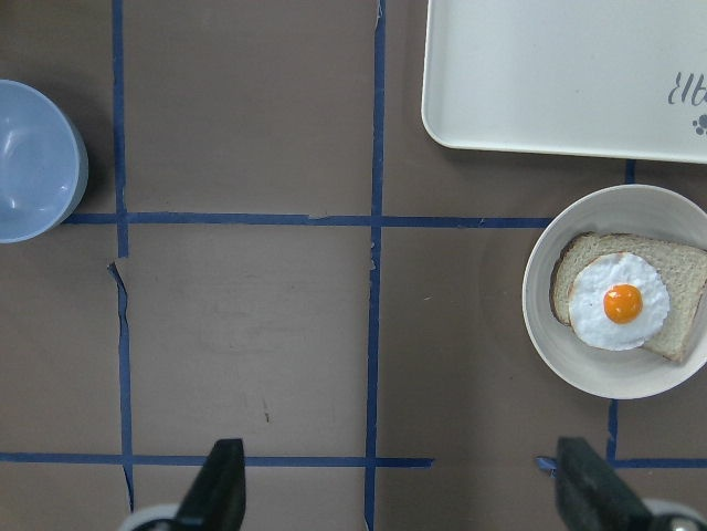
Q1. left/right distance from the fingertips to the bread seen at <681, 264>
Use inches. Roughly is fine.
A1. right 11in

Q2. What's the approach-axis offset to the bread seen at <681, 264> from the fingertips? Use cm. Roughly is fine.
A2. 32cm

